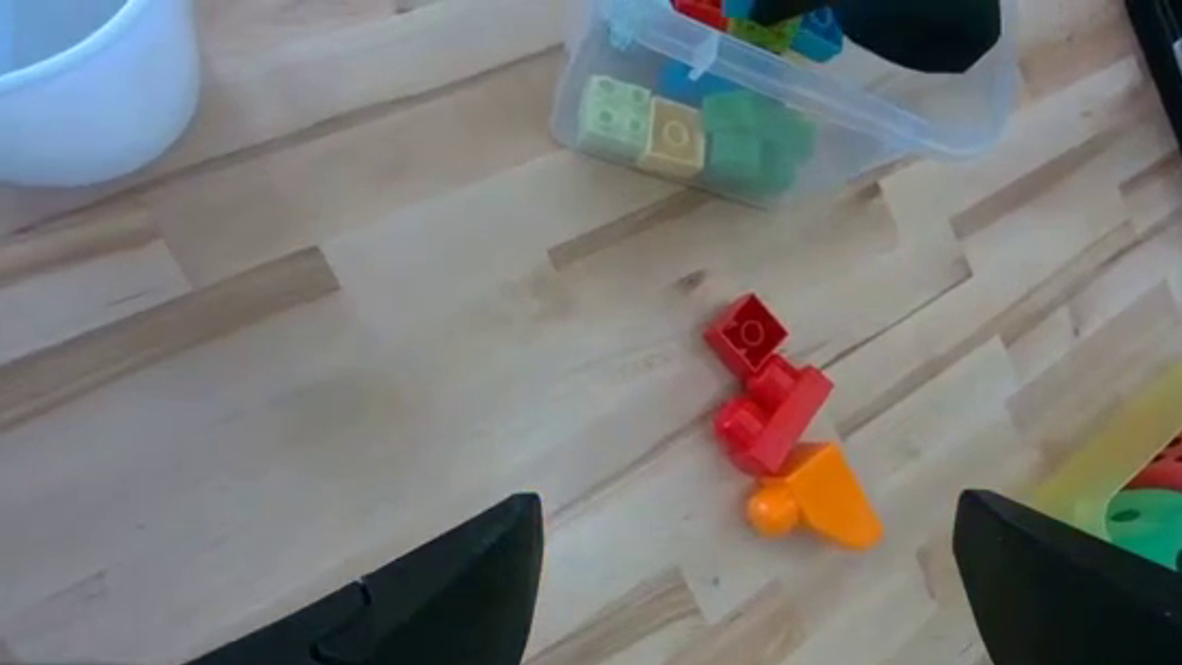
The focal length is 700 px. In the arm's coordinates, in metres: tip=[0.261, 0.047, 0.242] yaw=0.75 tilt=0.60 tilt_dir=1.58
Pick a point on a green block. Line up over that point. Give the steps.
Green block: pixel (615, 105)
Going straight down, the gripper lands at: (497, 474)
Error right in the image ≈ 0.051 m
Error up in the image ≈ 0.187 m
Image right, in the arm's axes = (cos(yaw), sin(yaw)) = (cos(0.75), sin(0.75)) = (0.732, 0.682)
Image up, in the arm's axes = (-sin(yaw), cos(yaw)) = (-0.682, 0.732)
Move = error right × image right + error up × image up = 0.051 × (0.732, 0.682) + 0.187 × (-0.682, 0.732) = (-0.090, 0.172) m
Target = tip + move = (0.261, 0.047) + (-0.090, 0.172) = (0.171, 0.219) m
Distance to move = √((-0.090)² + 0.172²) = 0.194 m
Lined up to begin with (within 0.02 m)? 0.194 ≥ 0.02, so no
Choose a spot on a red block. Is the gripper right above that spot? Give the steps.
Red block: pixel (745, 334)
Going straight down, the gripper lands at: (497, 474)
Error right in the image ≈ 0.131 m
Error up in the image ≈ 0.076 m
Image right, in the arm's axes = (cos(yaw), sin(yaw)) = (cos(0.75), sin(0.75)) = (0.732, 0.682)
Image up, in the arm's axes = (-sin(yaw), cos(yaw)) = (-0.682, 0.732)
Move = error right × image right + error up × image up = 0.131 × (0.732, 0.682) + 0.076 × (-0.682, 0.732) = (0.044, 0.145) m
Target = tip + move = (0.261, 0.047) + (0.044, 0.145) = (0.305, 0.192) m
Distance to move = √(0.044² + 0.145²) = 0.152 m
Lined up (within 0.02 m)? 0.152 ≥ 0.02, so no
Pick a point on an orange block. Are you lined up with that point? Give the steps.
Orange block: pixel (812, 497)
Going straight down, the gripper lands at: (497, 474)
Error right in the image ≈ 0.163 m
Error up in the image ≈ -0.013 m
Image right, in the arm's axes = (cos(yaw), sin(yaw)) = (cos(0.75), sin(0.75)) = (0.732, 0.682)
Image up, in the arm's axes = (-sin(yaw), cos(yaw)) = (-0.682, 0.732)
Move = error right × image right + error up × image up = 0.163 × (0.732, 0.682) + (-0.013) × (-0.682, 0.732) = (0.128, 0.102) m
Target = tip + move = (0.261, 0.047) + (0.128, 0.102) = (0.389, 0.149) m
Distance to move = √(0.128² + 0.102²) = 0.164 m
Lined up (within 0.02 m)? 0.164 ≥ 0.02, so no
